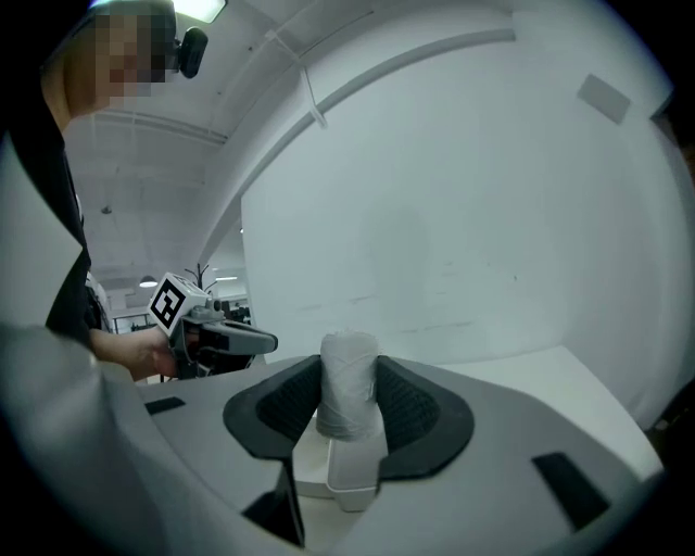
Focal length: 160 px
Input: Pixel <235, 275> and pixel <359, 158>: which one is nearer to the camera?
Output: pixel <359, 158>
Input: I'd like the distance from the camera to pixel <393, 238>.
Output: about 59.0 cm
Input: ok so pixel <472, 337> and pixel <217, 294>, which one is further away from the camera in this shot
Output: pixel <217, 294>
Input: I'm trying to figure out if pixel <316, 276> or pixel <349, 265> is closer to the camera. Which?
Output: pixel <349, 265>
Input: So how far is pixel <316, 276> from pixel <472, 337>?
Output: about 70.9 cm
